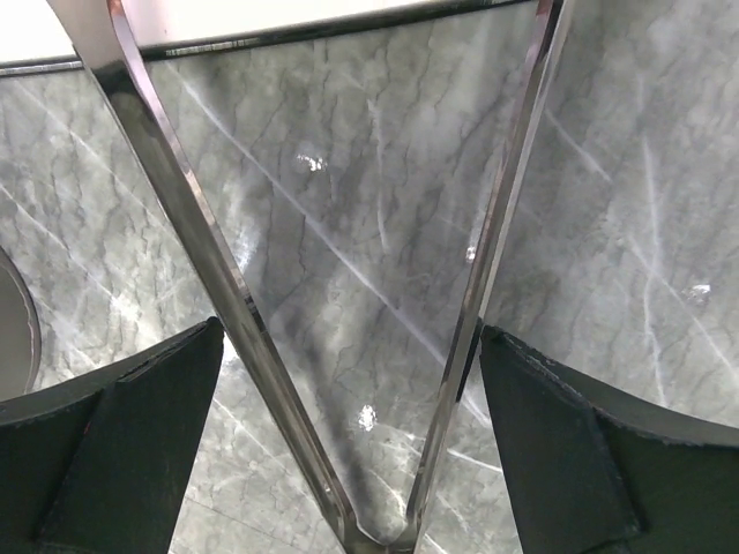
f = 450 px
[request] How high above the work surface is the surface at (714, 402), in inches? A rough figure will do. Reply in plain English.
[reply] It's 0 inches up.
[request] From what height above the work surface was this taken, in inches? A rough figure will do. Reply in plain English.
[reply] It's 6 inches up.
